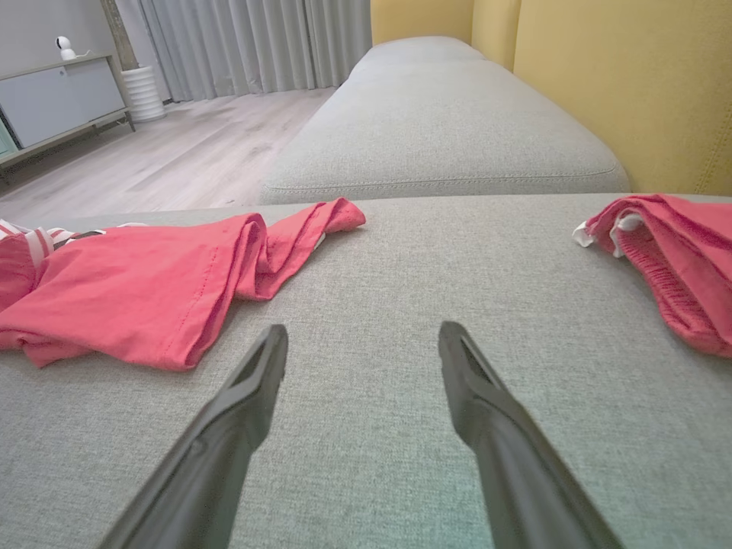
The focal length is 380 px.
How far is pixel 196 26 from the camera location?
332.0 centimetres

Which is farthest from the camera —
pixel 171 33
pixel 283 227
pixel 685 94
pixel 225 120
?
pixel 171 33

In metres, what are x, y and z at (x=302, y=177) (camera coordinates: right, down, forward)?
(-0.094, -0.142, 0.562)

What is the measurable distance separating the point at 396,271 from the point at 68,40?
3154 millimetres

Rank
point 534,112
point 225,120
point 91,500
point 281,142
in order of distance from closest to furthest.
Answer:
point 91,500
point 534,112
point 281,142
point 225,120

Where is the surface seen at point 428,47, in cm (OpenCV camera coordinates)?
(28.2, -102.1, 176.6)

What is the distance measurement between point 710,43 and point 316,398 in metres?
0.568

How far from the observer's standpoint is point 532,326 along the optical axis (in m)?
0.203

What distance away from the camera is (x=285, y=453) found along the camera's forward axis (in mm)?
153

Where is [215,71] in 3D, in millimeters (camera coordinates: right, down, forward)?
(-1372, -1847, 3495)

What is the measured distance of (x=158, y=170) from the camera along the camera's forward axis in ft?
6.050

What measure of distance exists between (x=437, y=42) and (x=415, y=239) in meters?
1.994

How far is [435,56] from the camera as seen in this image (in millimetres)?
1460

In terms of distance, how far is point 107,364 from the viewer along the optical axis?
202 mm

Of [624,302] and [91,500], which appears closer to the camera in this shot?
[91,500]

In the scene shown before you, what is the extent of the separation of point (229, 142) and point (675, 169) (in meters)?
2.109

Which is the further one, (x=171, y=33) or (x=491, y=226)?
(x=171, y=33)

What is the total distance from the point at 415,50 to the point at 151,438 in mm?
1886

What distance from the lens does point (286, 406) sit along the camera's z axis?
17.1 centimetres

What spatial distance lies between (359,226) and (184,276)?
143 mm

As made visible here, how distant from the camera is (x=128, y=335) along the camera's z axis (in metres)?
0.194

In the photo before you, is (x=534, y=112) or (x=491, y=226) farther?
(x=534, y=112)

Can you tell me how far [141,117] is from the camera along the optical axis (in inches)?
114.59
